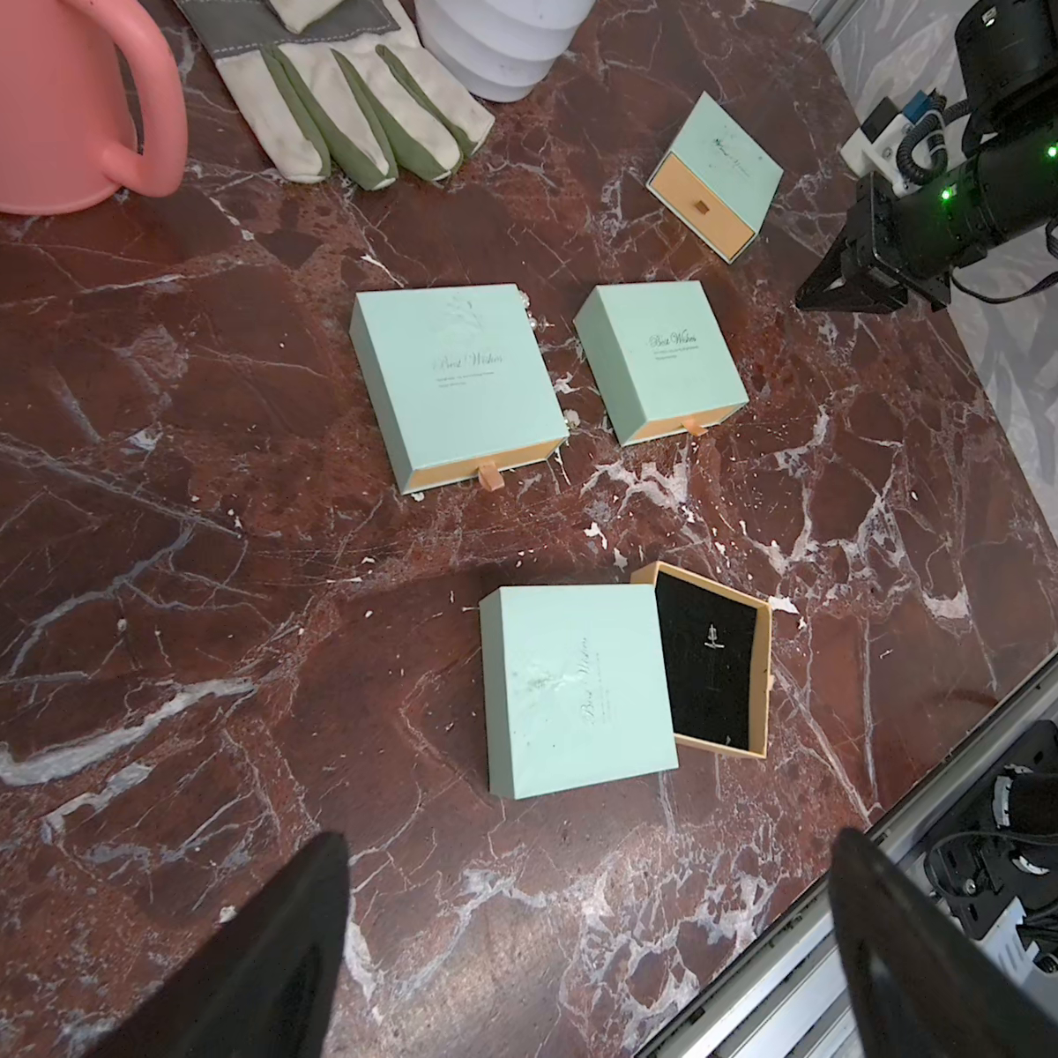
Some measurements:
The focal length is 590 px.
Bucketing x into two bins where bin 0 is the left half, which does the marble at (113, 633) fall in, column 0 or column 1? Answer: Column 0.
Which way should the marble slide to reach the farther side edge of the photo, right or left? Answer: Right.
